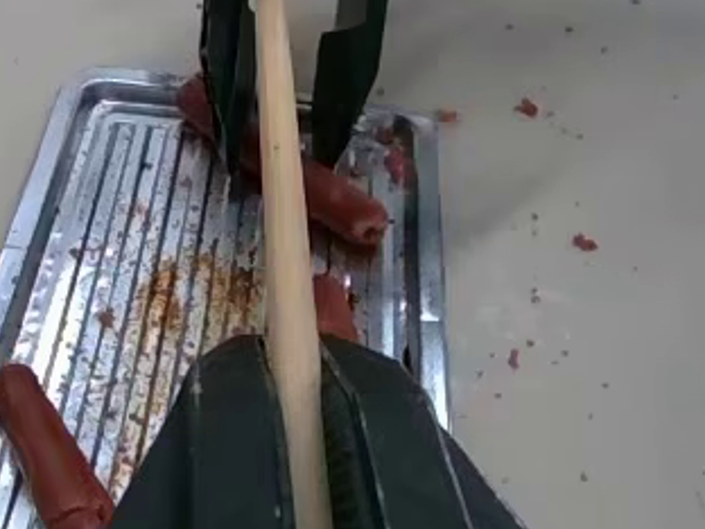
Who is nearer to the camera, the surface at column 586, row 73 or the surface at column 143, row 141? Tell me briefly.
The surface at column 143, row 141 is closest.
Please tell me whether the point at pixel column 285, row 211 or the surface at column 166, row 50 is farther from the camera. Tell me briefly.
The farther one is the surface at column 166, row 50.
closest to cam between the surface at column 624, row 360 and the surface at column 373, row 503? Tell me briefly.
The surface at column 373, row 503 is closest.
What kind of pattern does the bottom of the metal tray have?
It has parallel raised ridges running along its length.
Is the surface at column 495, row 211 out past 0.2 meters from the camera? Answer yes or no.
Yes.
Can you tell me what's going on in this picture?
A dark gripper and a pale wooden stick are seen over a ribbed metal tray holding reddish sausages, with small crumbs scattered on the light surface beside it.
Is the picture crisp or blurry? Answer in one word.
Blurry
